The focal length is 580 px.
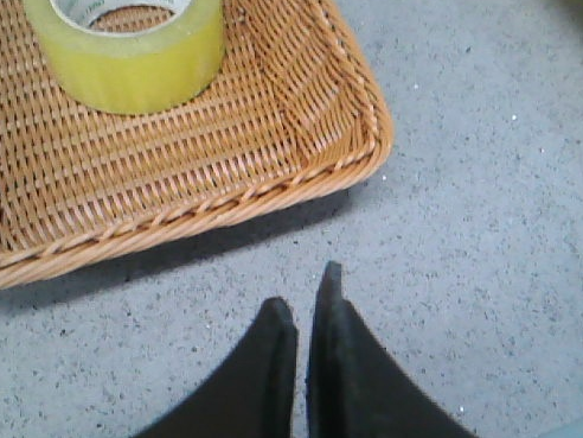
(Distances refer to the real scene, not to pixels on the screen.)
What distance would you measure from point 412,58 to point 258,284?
200 mm

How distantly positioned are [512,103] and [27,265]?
310mm

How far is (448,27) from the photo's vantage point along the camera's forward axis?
1.386 feet

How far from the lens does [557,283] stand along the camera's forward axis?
328 millimetres

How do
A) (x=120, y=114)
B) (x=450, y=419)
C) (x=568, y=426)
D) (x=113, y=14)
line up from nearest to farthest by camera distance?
1. (x=450, y=419)
2. (x=568, y=426)
3. (x=120, y=114)
4. (x=113, y=14)

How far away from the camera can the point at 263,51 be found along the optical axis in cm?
38.1

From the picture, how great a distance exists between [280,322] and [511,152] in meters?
0.31

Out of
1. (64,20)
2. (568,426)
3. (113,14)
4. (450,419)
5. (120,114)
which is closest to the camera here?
(450,419)

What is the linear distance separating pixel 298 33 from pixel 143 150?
0.12 meters

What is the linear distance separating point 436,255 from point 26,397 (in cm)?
22.8

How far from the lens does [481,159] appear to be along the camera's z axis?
0.37m

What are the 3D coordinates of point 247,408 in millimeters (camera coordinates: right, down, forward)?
(-6, 24, 76)

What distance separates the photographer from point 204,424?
7.2 centimetres

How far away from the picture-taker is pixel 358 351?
0.304 feet

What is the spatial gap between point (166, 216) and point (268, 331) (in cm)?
17.8

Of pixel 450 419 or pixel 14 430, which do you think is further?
pixel 14 430

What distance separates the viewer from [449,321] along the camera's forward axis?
0.32 meters

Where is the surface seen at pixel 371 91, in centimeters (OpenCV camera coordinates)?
(4.3, -6.8, 30.7)

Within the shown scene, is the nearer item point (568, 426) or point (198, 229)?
point (198, 229)

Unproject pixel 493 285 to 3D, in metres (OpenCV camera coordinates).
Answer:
(0.115, 0.038, 0.327)

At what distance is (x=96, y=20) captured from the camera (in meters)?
0.40

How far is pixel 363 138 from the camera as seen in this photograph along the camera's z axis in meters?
0.30

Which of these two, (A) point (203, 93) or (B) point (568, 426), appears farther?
(A) point (203, 93)
